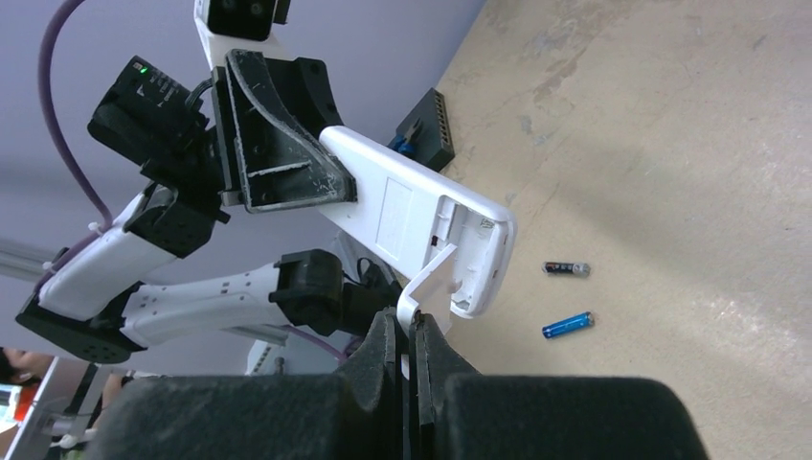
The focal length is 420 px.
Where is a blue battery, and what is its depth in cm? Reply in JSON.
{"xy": [582, 320], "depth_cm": 31.9}
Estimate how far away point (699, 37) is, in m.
0.335
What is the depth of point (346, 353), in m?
0.620
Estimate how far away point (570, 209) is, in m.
0.380
